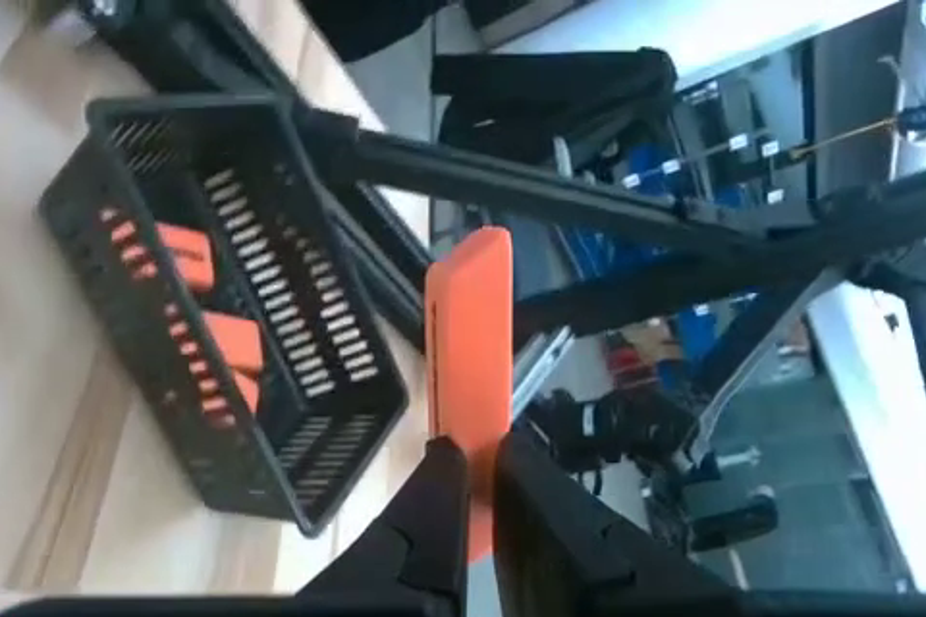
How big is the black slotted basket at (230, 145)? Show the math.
True size ~ 14.9 cm
Opposite edges: (130, 100), (344, 497)
Size in pixels = sqrt((344 - 130)**2 + (497 - 100)**2) = 451 px
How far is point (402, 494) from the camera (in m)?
0.082
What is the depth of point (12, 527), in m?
0.179
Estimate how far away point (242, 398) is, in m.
0.202
